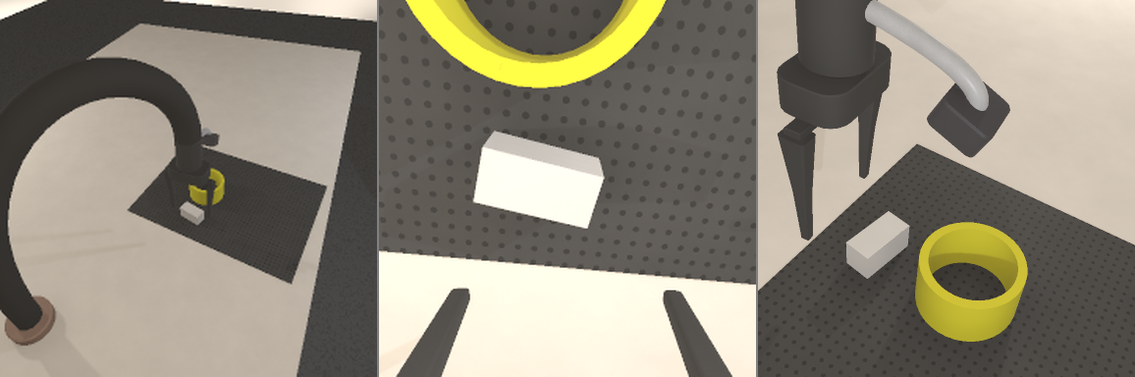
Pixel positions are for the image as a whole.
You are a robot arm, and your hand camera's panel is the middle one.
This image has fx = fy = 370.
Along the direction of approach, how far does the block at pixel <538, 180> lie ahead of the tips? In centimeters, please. 3.0cm
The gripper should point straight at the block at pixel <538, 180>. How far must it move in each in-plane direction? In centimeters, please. 1.3cm to the left, 4.0cm up
